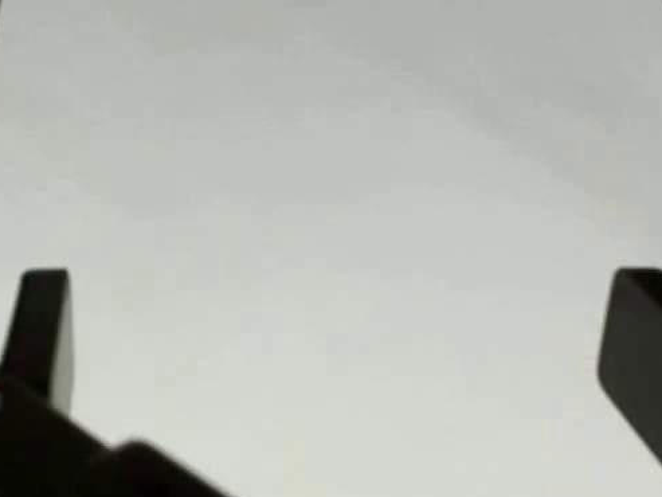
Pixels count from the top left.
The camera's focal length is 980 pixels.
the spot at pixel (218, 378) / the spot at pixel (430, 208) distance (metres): 0.23
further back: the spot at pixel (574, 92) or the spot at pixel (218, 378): spot at pixel (574, 92)
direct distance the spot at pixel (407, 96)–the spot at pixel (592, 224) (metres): 0.20
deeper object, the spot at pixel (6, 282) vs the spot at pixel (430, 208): spot at pixel (430, 208)
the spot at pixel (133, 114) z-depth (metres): 0.73
